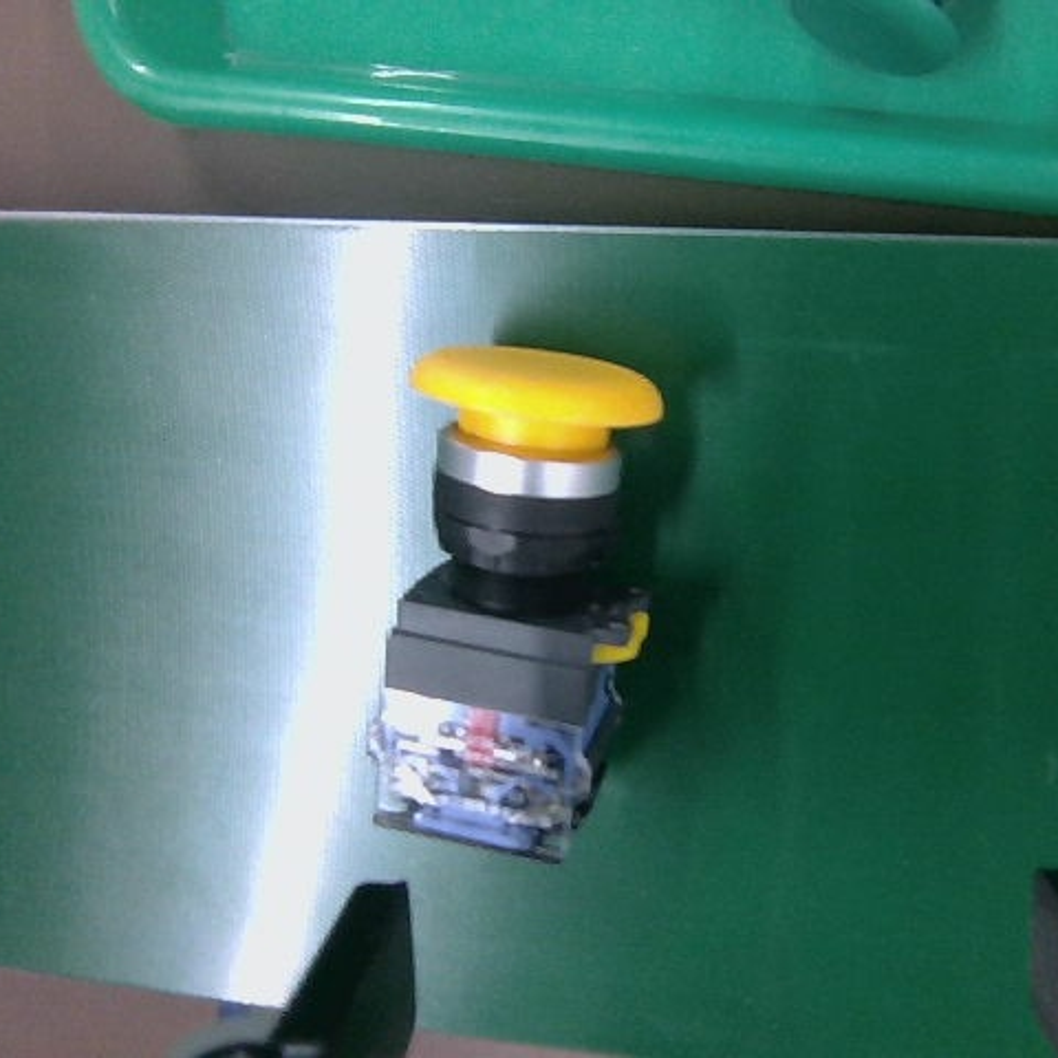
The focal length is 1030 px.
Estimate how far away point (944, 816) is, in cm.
18.0
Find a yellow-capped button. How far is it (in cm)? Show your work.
Location: (519, 397)
Opposite edges: (410, 380), (657, 418)
Apparent size = √((657 − 410)² + (418 − 380)²) = 250 px
Actual size ≈ 3.7 cm
Distance = focal length × actual size ÷ apparent size = 1030 × 3.7 ÷ 250 = 15.2 cm
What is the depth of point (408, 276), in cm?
17.9
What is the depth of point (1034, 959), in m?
0.147
